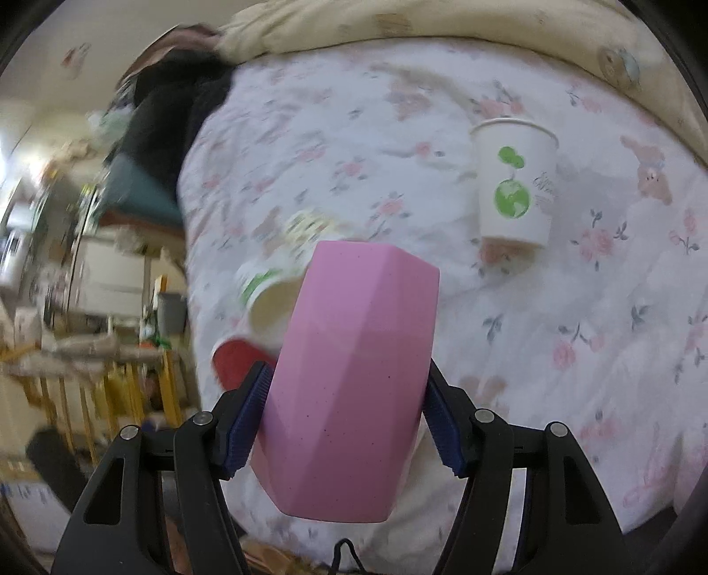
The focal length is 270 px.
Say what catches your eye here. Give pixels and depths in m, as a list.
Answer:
- green globe (513, 186): 0.135 m
- pink faceted cup (354, 372): 0.086 m

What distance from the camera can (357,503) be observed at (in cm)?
7.3

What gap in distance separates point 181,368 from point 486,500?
1.755m

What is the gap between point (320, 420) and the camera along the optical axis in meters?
0.083

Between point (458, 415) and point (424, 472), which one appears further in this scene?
point (424, 472)

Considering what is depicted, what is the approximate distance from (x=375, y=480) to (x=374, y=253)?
0.079 m

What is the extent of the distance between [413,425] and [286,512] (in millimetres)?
57

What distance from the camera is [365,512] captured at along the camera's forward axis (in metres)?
0.073

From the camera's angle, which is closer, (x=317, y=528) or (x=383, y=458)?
(x=383, y=458)

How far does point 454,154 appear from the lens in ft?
0.704

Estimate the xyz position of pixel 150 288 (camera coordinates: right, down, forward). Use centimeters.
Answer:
(-185.0, -6.1, 213.8)

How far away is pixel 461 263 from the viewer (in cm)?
20.4

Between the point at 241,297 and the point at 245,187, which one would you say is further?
the point at 245,187

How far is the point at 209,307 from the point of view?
1.201 feet

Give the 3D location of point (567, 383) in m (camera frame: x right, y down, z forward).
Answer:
(0.162, 0.064, 0.139)

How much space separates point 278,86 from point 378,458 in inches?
22.02

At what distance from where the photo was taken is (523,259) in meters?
0.174

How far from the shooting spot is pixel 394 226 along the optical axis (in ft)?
0.792
